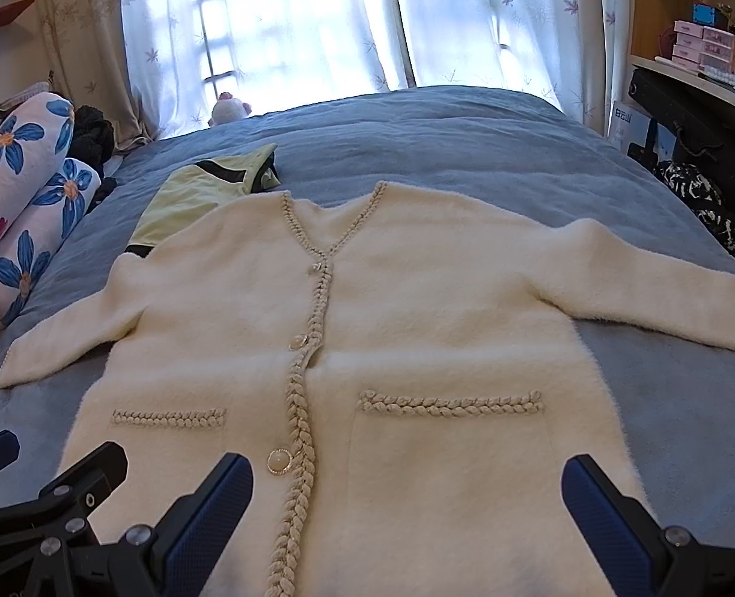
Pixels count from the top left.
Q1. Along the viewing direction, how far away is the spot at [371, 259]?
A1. about 16.1 inches

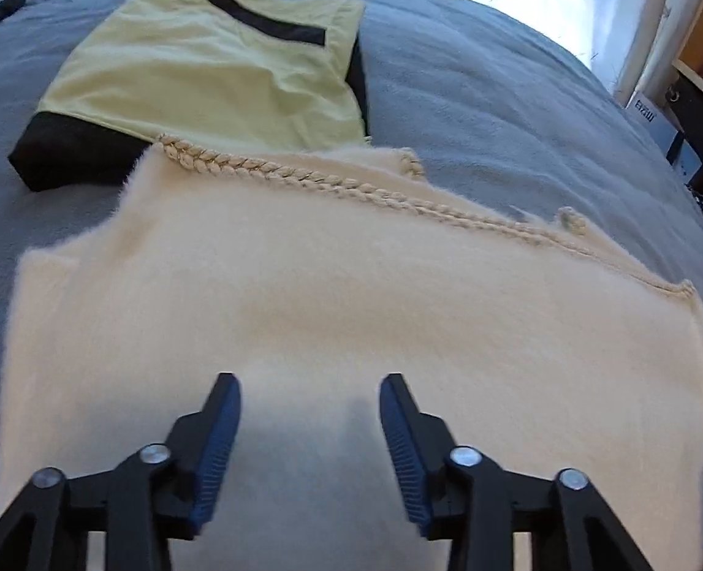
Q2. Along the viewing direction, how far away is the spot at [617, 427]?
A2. about 6.0 inches

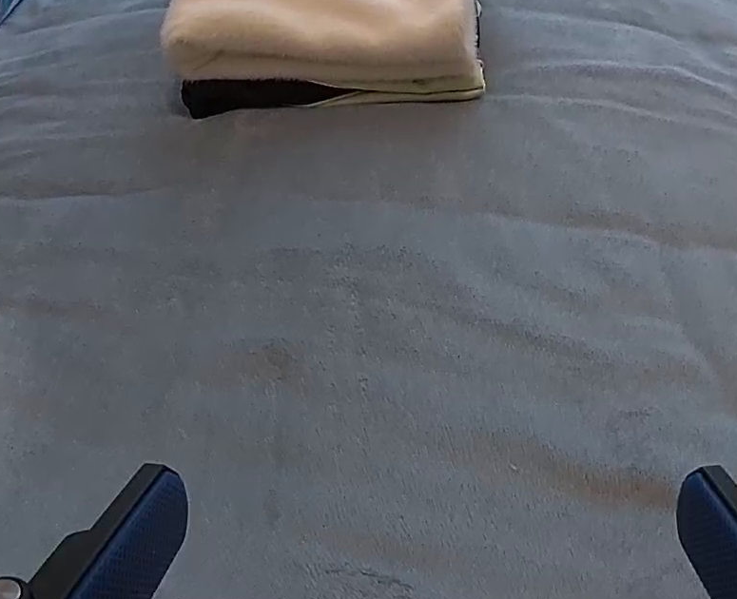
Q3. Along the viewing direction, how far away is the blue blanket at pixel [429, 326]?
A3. about 12.7 inches

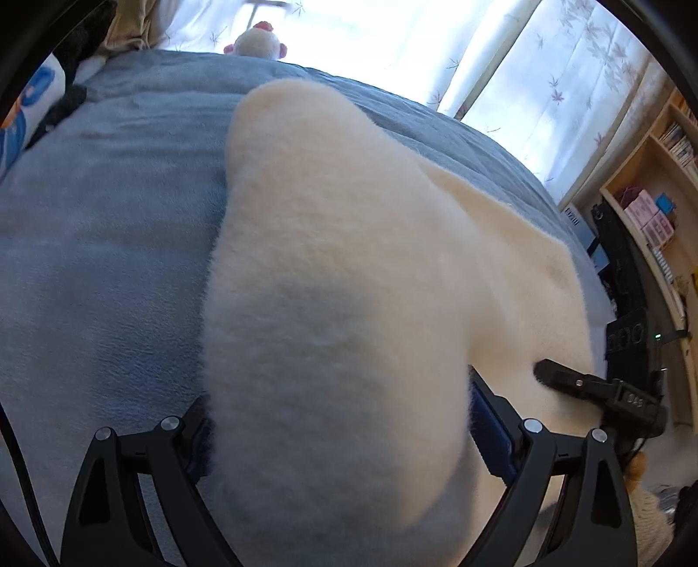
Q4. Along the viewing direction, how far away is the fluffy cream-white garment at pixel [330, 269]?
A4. about 2.9 inches

